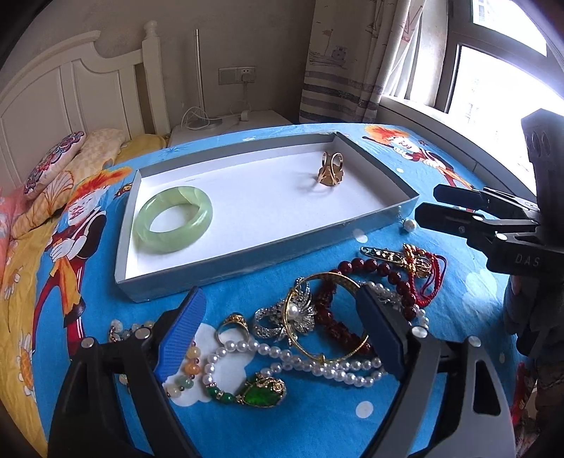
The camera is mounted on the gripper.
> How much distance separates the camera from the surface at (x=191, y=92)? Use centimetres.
About 79 cm.
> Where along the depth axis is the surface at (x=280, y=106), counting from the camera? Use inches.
About 39 in.
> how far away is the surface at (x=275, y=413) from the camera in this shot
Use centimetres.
About 10 cm.
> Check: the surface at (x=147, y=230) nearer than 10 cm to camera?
No.
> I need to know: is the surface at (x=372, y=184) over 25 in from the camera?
No.
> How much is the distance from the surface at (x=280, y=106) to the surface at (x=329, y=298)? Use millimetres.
About 1109 mm.
